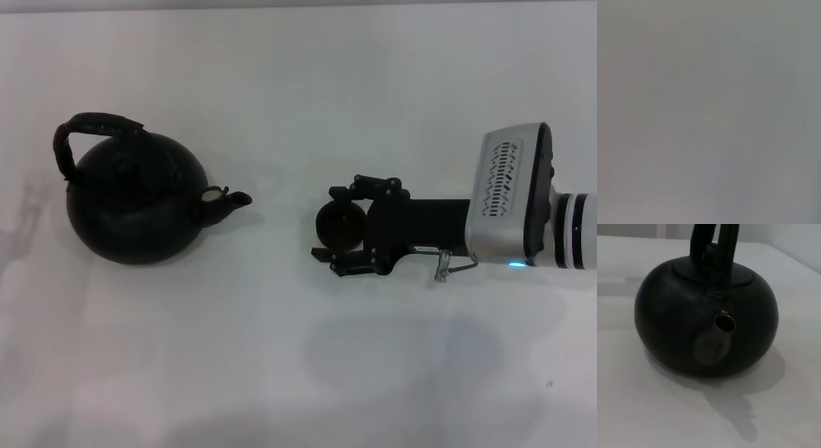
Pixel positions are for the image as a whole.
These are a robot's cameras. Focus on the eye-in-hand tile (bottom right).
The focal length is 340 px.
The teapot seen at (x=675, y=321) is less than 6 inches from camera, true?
No
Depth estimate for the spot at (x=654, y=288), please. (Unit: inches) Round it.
About 11 inches.
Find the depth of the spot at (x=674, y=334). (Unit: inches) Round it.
Roughly 11 inches from the viewpoint.
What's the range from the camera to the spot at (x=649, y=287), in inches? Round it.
11 inches from the camera.
